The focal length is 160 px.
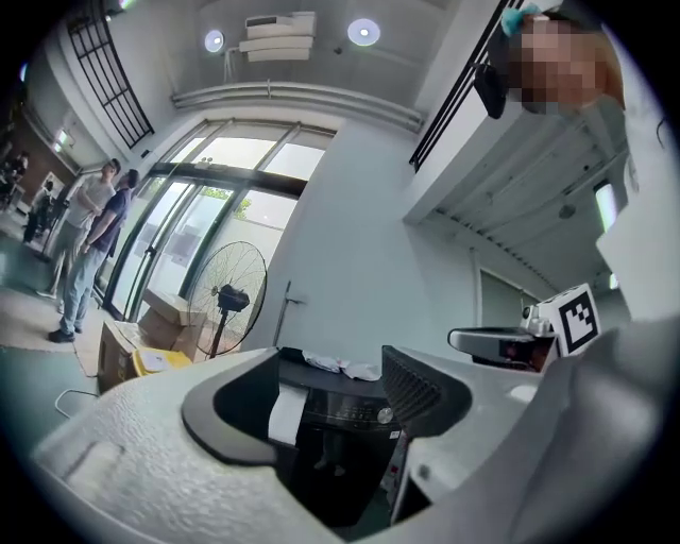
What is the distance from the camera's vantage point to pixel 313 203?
1.69 meters

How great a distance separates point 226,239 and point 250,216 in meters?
0.46

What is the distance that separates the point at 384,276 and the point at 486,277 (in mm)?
1797

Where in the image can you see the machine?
[345,420]

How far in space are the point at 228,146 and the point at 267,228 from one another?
264.8cm

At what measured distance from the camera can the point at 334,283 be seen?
143.4cm

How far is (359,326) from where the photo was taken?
1343 mm

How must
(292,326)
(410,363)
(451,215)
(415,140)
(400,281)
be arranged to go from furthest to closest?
1. (415,140)
2. (451,215)
3. (400,281)
4. (292,326)
5. (410,363)

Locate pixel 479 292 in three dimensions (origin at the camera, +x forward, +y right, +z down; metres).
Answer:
(1.632, 1.797, 0.319)

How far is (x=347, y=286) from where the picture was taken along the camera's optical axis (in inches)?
56.80

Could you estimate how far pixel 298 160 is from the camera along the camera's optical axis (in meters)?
2.55

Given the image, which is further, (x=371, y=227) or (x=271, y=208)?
(x=271, y=208)

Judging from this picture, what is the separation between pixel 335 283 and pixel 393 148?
8.816 ft

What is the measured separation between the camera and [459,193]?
1.50 m

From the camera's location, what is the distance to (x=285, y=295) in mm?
1304

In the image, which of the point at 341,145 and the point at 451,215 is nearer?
the point at 451,215

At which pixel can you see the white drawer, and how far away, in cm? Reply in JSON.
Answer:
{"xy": [285, 412], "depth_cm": 35.6}

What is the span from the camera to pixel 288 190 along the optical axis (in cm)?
215.0

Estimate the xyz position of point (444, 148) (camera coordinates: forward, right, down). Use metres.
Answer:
(1.109, 0.982, -1.102)
